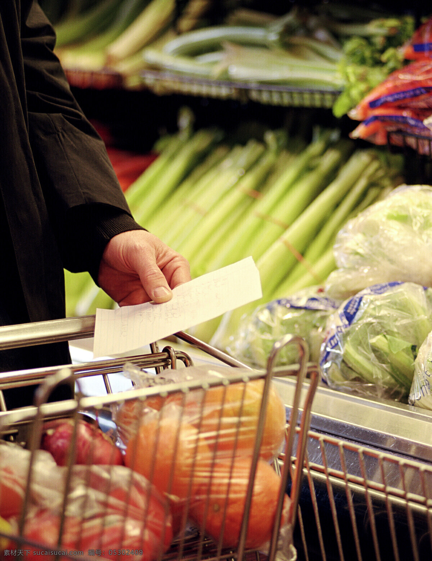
Prompt: Work out how far the bagged lettuce at (x=284, y=323) is from the surface at (x=202, y=466). [mm]
Response: Looks like 617 mm.

Prompt: Which would the camera see as farther away: the black jacket cuff or the plastic produce bag at (x=210, y=454)?
Response: That's the black jacket cuff.

Prompt: how far between the white paper note at (x=177, y=309) and the black jacket cuff at (x=92, y=235)
[mm]
Response: approx 227 mm

Prompt: Compare the depth of the bagged lettuce at (x=284, y=323) and the white paper note; which is closer to the camera?
Response: The white paper note.

